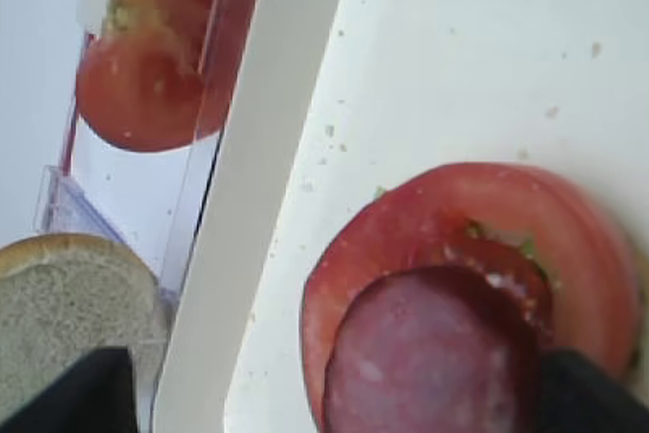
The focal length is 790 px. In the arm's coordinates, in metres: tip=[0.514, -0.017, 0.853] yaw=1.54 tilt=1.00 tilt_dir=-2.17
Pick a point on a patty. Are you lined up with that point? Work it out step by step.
Patty: at (431, 417)
Going straight down, the gripper lands at: (486, 390)
Gap right in the image ≈ -0.012 m
Gap up in the image ≈ -0.006 m
Image right, in the arm's axes = (cos(yaw), sin(yaw)) = (cos(1.54), sin(1.54)) = (0.031, 1.000)
Image up, in the arm's axes = (-sin(yaw), cos(yaw)) = (-1.000, 0.031)
Move = gap right · image right + gap up · image up = -0.012 · (0.031, 1.000) + (-0.006) · (-1.000, 0.031) = (0.006, -0.012) m
Goal = tip + move = (0.514, -0.017) + (0.006, -0.012) = (0.520, -0.029) m
Length of the move = √(0.006² + (-0.012)²) = 0.013 m
Lined up (within 0.02 m)? 0.013 < 0.02, so yes
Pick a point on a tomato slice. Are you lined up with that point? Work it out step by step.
Tomato slice: at (528, 248)
Going straight down, the gripper lands at: (486, 390)
Gap right in the image ≈ -0.006 m, after correcting for the viewing angle (in raw pixels, the point is right of the landing spot)
Gap up in the image ≈ 0.026 m
Image right, in the arm's axes = (cos(yaw), sin(yaw)) = (cos(1.54), sin(1.54)) = (0.031, 1.000)
Image up, in the arm's axes = (-sin(yaw), cos(yaw)) = (-1.000, 0.031)
Move = gap right · image right + gap up · image up = -0.006 · (0.031, 1.000) + 0.026 · (-1.000, 0.031) = (-0.026, -0.005) m
Goal = tip + move = (0.514, -0.017) + (-0.026, -0.005) = (0.488, -0.022) m
Length of the move = √((-0.026)² + (-0.005)²) = 0.026 m
Lined up (within 0.02 m)? 0.026 ≥ 0.02, so no
